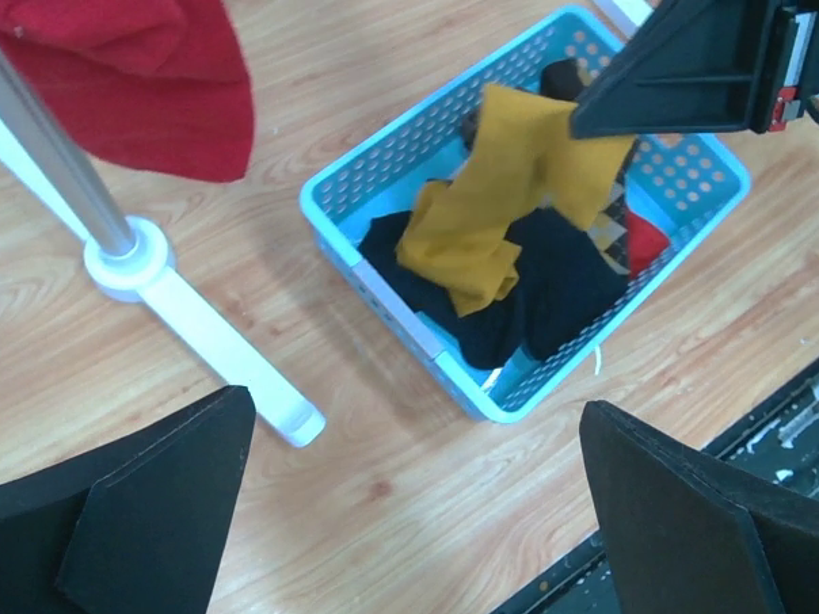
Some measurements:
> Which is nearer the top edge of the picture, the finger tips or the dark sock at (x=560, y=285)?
The dark sock at (x=560, y=285).
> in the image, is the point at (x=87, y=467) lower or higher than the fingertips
Lower.
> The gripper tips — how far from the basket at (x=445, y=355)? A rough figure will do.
About 22 cm.
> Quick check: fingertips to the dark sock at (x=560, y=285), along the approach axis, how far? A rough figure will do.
About 22 cm.
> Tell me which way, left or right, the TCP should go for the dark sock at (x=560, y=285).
Right.
